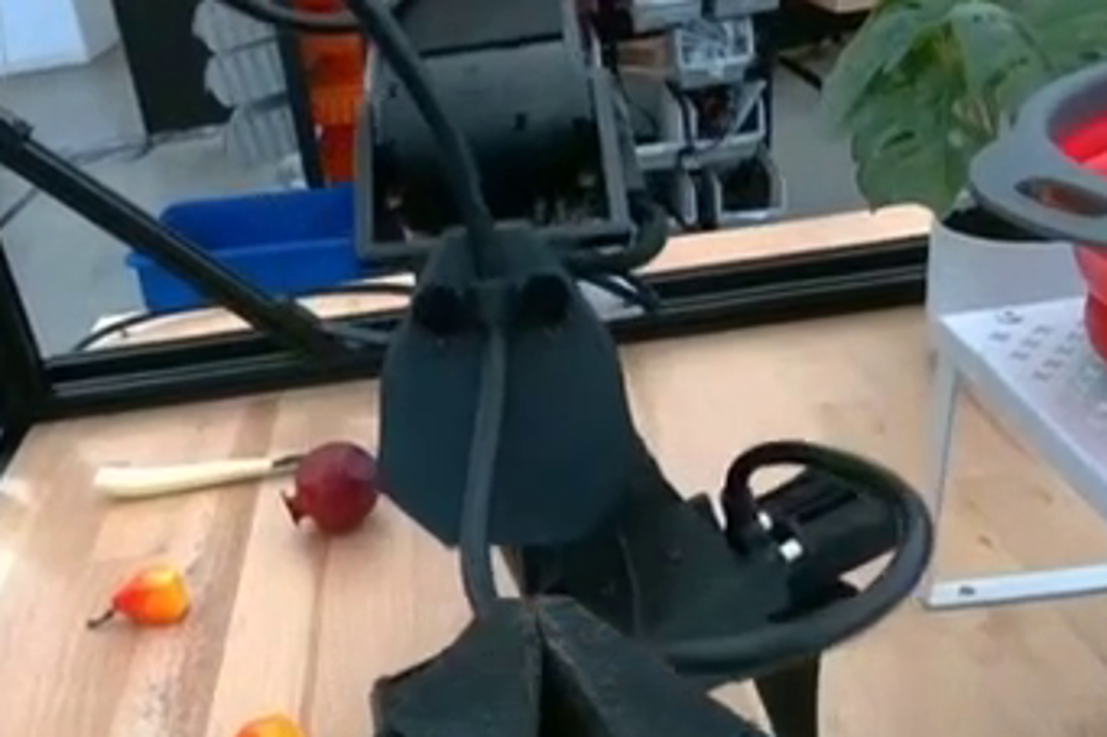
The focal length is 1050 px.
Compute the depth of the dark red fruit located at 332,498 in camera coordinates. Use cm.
Its depth is about 56.2 centimeters.

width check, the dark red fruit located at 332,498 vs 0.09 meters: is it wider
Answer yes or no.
no

